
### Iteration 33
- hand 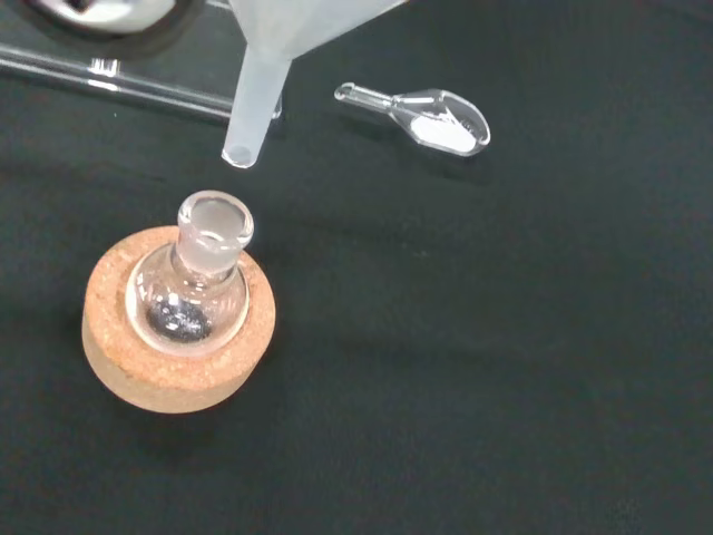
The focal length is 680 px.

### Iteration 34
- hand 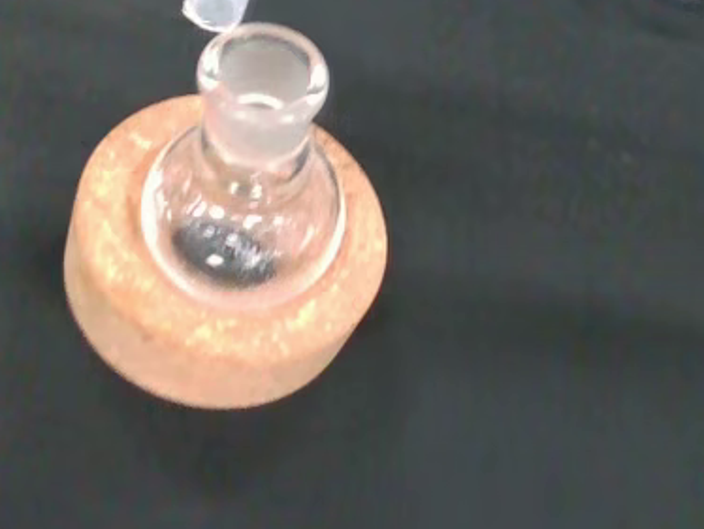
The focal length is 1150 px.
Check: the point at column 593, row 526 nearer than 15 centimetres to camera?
No
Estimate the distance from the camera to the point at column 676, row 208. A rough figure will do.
About 38 centimetres
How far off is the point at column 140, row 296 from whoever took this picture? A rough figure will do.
About 27 centimetres
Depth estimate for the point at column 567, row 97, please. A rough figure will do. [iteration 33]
About 53 centimetres
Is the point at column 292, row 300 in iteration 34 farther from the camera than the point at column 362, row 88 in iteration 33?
No
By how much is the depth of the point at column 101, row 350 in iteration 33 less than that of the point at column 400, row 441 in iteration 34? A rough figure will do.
4 centimetres
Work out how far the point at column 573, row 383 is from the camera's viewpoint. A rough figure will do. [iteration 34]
About 33 centimetres
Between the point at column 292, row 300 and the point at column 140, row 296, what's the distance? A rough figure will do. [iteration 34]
About 4 centimetres
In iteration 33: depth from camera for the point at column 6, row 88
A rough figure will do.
About 34 centimetres
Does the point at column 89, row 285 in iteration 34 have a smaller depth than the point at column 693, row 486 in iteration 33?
Yes
